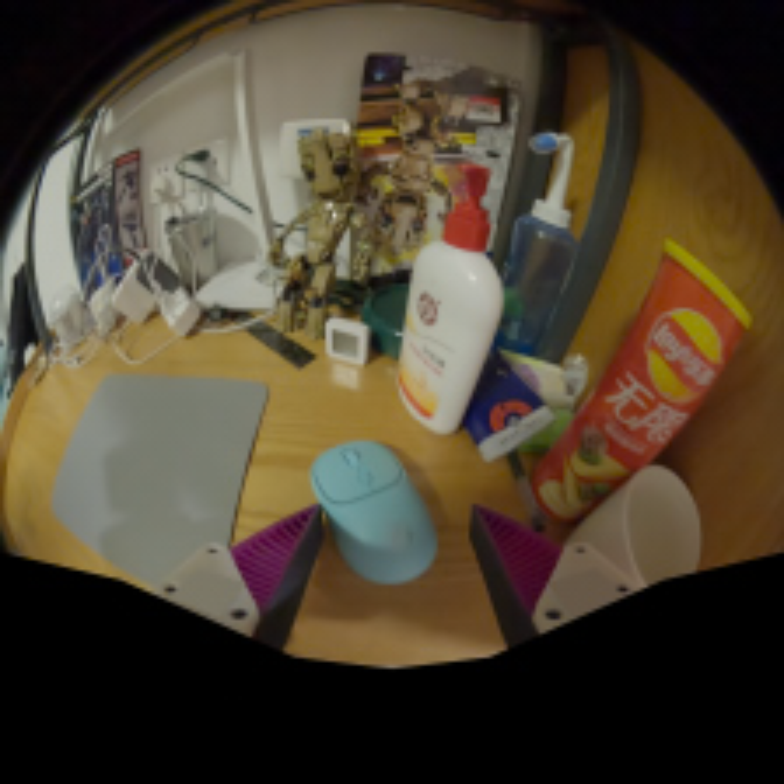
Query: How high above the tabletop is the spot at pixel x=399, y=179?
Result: 16.6 centimeters.
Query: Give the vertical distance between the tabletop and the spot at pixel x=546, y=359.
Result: 2.1 centimeters.
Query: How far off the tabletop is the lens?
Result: 20.7 centimeters.
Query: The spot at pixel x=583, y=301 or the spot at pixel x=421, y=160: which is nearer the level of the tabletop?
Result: The spot at pixel x=583, y=301.
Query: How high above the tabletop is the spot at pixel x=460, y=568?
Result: 0.0 centimeters.
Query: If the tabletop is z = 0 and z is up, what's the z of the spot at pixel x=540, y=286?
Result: 10.1 centimeters.
